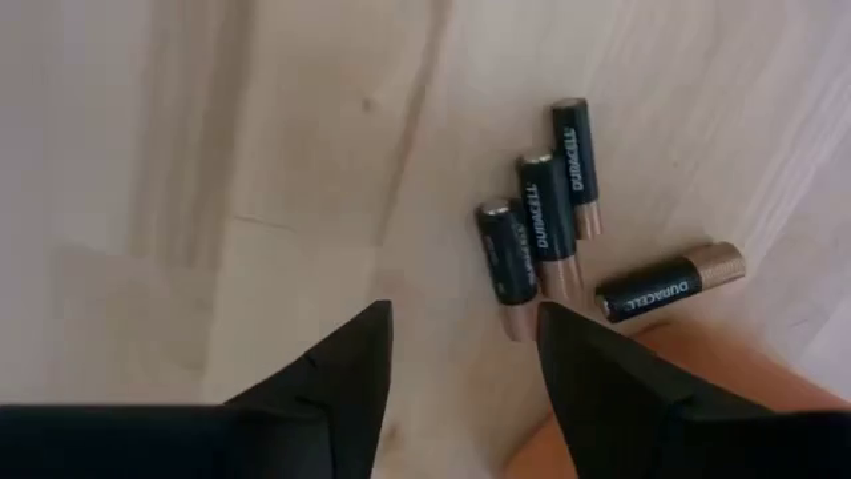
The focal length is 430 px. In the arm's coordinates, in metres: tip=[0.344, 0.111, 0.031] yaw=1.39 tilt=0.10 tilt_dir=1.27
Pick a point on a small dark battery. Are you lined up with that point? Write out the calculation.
Small dark battery: at (503, 234)
Where the gripper would land: (448, 255)
Gap right in the picture: about 0.015 m
Gap up in the picture: about 0.010 m
Picture right, in the arm's axes = (cos(yaw), sin(yaw)) = (cos(1.39), sin(1.39)) = (0.180, 0.984)
Picture up, in the arm's axes = (-sin(yaw), cos(yaw)) = (-0.984, 0.180)
Move = gap right * picture right + gap up * picture up = 0.015 * (0.180, 0.984) + 0.010 * (-0.984, 0.180) = (-0.007, 0.017) m
New position = tip + move = (0.344, 0.111) + (-0.007, 0.017) = (0.337, 0.128) m
Length of the move = sqrt((-0.007)^2 + 0.017^2) = 0.018 m
Lined up (within 0.02 m)? 0.018 < 0.02, so yes
